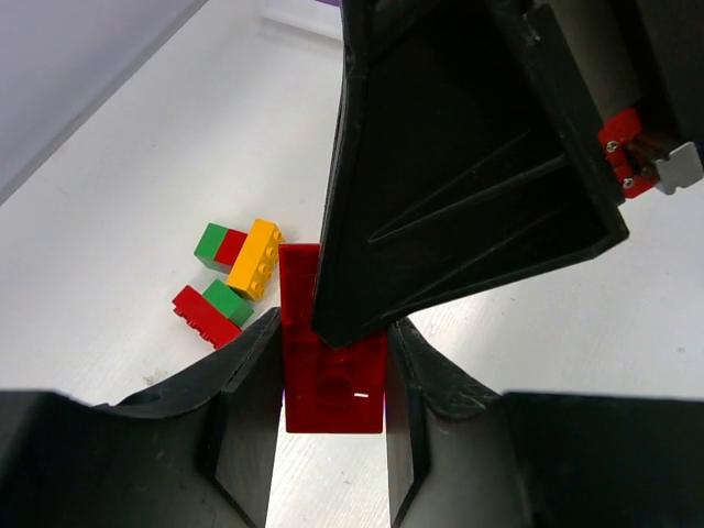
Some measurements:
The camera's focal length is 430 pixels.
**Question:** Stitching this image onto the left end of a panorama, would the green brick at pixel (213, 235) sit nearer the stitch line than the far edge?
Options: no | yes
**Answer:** no

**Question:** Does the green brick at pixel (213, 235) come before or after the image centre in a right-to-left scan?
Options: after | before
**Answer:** after

